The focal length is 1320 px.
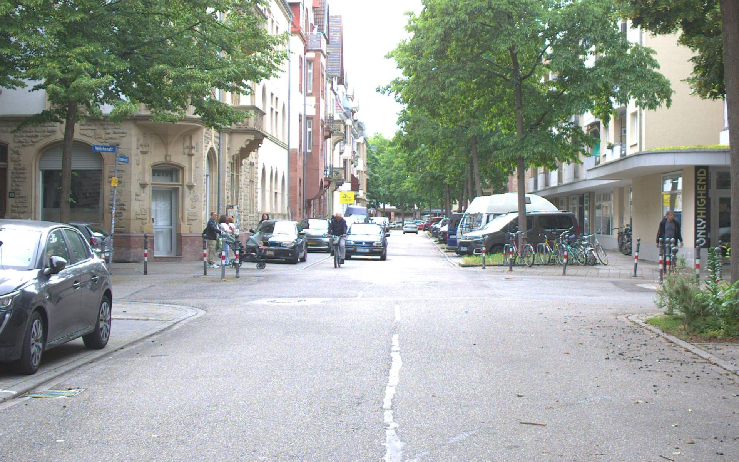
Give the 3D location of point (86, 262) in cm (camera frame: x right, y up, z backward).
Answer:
(-311, -40, -1460)

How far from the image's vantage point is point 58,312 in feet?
42.5

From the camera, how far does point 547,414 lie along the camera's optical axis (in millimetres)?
10096

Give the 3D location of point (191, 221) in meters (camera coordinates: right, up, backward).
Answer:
(-5.68, 0.15, -42.55)

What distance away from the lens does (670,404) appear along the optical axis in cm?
1061

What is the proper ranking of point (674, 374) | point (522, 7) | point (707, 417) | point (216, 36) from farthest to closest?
point (522, 7) → point (216, 36) → point (674, 374) → point (707, 417)

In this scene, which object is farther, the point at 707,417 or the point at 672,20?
the point at 672,20

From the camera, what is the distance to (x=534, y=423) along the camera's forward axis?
9.63m

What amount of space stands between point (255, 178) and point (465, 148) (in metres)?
16.4

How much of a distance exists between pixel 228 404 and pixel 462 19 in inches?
1234

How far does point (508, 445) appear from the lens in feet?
28.6

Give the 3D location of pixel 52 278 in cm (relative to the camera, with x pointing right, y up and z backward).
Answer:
(-312, -51, -1310)

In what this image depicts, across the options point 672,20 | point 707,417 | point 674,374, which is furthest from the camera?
point 672,20

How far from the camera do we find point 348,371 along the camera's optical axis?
12936mm

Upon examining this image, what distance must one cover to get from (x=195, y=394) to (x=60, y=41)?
2014 centimetres

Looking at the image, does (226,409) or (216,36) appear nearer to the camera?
(226,409)

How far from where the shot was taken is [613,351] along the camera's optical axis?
14.7 m

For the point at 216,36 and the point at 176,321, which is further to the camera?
the point at 216,36

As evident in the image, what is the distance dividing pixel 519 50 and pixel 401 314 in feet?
84.3

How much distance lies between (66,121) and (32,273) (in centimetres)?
2163

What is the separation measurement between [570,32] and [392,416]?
116 feet

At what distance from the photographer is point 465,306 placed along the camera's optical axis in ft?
69.8

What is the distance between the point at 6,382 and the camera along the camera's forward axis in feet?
39.5
